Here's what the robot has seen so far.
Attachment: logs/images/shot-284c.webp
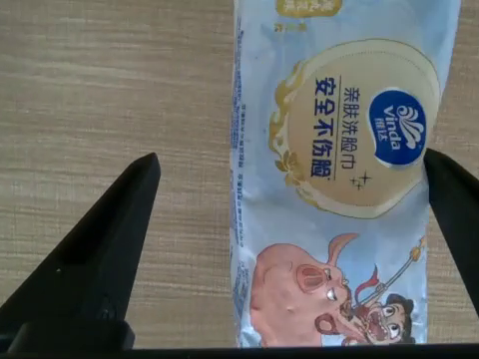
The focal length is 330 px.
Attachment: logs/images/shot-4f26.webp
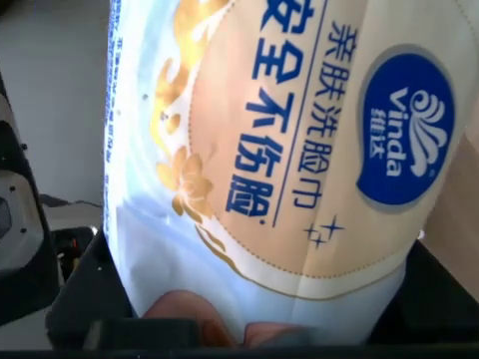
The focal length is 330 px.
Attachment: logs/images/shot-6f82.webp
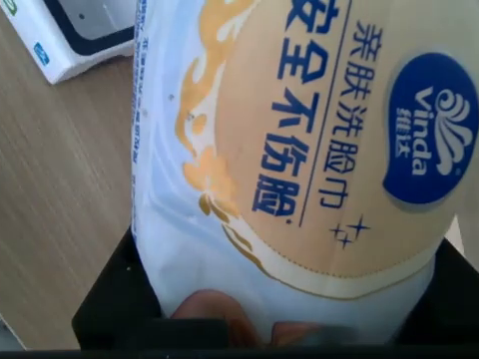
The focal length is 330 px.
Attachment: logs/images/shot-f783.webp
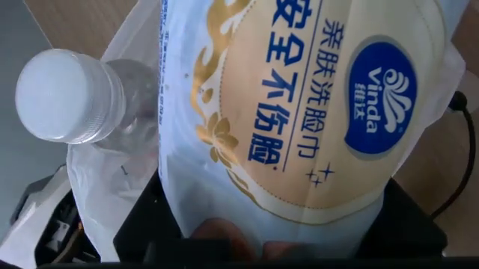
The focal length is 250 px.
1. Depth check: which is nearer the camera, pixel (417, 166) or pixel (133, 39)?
pixel (133, 39)
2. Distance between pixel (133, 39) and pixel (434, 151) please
~13.3 inches
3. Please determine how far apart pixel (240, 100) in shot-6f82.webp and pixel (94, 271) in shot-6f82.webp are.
~13.6 inches
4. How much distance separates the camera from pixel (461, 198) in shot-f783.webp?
~11.2 inches
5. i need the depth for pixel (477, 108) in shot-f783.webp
~11.2 inches
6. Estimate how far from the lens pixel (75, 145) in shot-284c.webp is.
~8.6 inches
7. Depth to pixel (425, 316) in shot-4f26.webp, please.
~2.9 inches
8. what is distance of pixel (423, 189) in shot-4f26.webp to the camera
~2.6 inches
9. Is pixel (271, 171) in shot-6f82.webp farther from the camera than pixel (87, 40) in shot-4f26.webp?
no
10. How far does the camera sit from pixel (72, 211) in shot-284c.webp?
~8.8 inches
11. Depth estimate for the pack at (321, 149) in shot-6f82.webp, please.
~2.2 inches
